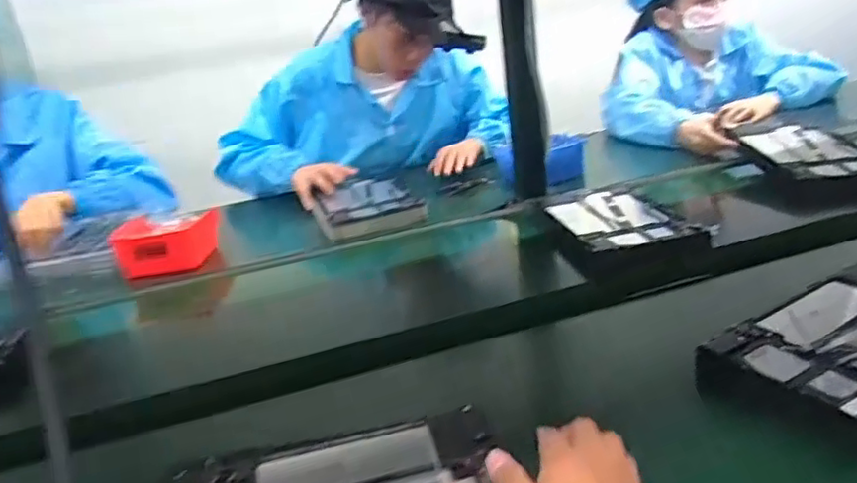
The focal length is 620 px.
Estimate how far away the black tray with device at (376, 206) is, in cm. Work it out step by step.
Opposite edges: (315, 220), (423, 198)
Physical size ≈ 18.4 cm
Size in pixels = √((423 − 315)² + (220 − 198)²) = 110 px
Depth = focal length × physical size / size in pixels = 620 × 18.4 / 110 = 103.7 cm
